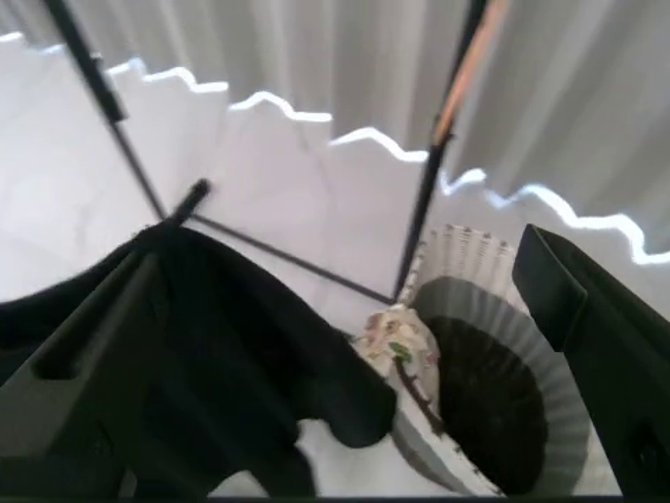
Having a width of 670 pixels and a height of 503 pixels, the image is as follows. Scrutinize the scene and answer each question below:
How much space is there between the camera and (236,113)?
1616 millimetres

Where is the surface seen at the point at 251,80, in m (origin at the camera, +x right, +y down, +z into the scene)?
(-0.300, -0.616, 1.620)

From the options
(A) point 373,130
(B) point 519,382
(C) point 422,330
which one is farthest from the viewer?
(A) point 373,130

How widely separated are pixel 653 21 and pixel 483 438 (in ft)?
3.180

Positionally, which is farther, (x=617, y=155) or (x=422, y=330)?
(x=617, y=155)

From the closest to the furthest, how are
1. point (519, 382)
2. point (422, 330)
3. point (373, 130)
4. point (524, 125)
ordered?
point (422, 330), point (519, 382), point (524, 125), point (373, 130)

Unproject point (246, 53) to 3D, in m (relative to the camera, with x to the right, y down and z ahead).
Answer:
(-0.305, -0.677, 1.538)

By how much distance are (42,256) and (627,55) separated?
1.640 m

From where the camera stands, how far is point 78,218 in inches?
54.87

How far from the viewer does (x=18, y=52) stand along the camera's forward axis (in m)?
1.776

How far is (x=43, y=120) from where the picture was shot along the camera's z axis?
1593mm

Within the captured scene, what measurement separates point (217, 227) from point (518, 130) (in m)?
0.914

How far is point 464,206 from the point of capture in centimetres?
144.1

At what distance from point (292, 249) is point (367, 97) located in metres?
0.570

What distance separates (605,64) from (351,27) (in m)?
0.656

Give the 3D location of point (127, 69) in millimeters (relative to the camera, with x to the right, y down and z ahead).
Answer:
(-811, -713, 1730)

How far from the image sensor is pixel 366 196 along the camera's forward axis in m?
1.447

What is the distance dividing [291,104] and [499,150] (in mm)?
739

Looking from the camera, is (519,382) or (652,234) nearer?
(519,382)

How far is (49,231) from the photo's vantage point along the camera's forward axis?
1.370 m

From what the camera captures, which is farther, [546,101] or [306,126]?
[306,126]

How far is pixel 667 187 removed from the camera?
1266 millimetres

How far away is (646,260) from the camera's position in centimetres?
135.2
